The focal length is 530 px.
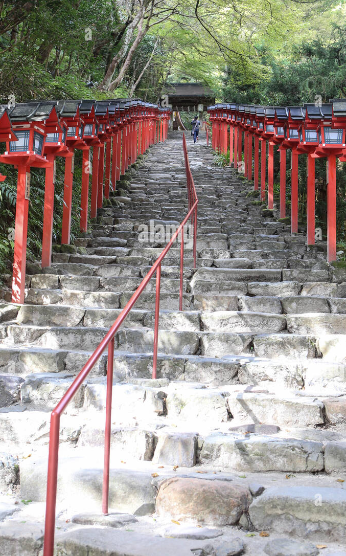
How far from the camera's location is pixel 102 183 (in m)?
10.3

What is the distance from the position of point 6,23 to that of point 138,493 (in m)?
6.34

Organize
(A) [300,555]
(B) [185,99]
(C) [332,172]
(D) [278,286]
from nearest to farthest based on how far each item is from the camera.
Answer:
(A) [300,555] → (D) [278,286] → (C) [332,172] → (B) [185,99]

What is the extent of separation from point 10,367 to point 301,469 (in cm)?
255

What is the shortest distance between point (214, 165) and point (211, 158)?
1641 millimetres

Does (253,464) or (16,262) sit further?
(16,262)

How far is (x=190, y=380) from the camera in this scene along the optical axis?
442cm

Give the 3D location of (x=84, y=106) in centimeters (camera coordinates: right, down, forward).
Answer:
(-134, -261, 795)

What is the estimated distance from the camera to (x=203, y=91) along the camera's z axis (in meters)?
31.8

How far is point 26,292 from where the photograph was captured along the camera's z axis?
603cm

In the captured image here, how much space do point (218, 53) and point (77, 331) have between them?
1511 centimetres

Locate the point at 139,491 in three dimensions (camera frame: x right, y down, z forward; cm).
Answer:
(-19, 122, 309)

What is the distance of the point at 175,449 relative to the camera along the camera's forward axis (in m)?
3.44

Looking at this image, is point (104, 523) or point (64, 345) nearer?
point (104, 523)

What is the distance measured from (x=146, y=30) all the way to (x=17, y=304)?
42.9 ft

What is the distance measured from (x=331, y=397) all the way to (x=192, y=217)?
16.8ft

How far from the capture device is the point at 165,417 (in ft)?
13.0

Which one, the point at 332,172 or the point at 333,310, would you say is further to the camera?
the point at 332,172

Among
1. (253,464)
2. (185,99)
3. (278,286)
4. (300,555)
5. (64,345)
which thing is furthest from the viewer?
(185,99)

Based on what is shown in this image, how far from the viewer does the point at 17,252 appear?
5.76m

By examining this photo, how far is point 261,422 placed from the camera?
152 inches

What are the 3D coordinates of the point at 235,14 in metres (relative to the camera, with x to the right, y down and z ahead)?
(1.65, -6.90, 13.68)

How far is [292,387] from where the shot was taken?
4300 millimetres
